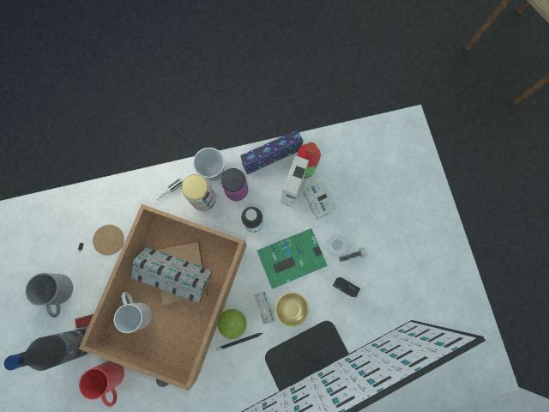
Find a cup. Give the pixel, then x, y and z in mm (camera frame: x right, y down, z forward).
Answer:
[209,163], at (-201, -132, 1225)

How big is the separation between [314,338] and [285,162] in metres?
0.530

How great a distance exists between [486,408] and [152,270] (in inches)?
37.90

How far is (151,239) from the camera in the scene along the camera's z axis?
3.858ft

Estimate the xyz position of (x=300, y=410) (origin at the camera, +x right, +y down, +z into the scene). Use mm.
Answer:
(50, 393, 757)

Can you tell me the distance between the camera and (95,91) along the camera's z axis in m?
2.017

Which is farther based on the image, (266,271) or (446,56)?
(446,56)

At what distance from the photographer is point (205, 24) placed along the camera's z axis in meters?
2.101

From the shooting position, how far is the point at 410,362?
718mm

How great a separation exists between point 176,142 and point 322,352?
1.285m

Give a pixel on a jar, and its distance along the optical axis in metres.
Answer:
(234, 184), 1.089 metres

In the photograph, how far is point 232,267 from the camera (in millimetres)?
1046

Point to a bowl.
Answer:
[292, 309]

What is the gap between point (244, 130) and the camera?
6.506ft

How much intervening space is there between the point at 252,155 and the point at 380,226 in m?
0.440

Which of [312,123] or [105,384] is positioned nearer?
[105,384]

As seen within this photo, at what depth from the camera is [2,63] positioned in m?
2.042

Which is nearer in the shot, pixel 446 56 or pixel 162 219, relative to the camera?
pixel 162 219

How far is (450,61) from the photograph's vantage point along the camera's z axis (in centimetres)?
207.3

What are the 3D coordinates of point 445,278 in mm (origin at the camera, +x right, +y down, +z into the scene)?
(506, 214, 1165)
